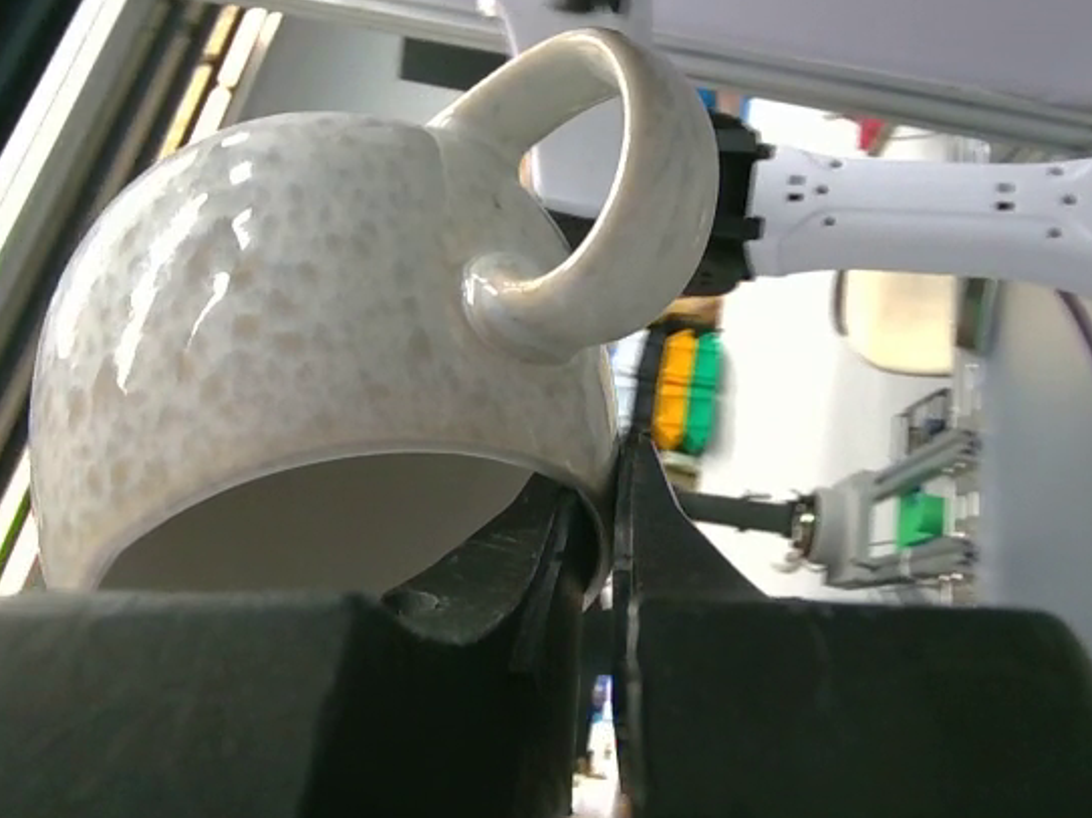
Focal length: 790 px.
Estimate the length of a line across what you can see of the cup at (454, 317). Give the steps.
Physical size ≈ 9.5 cm
Edges: (32, 434), (702, 250)
Size in pixels = √((702 - 32)² + (434 - 250)²) = 695 px
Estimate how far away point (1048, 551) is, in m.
0.677
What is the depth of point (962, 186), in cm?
40.2
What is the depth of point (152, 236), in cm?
10.6
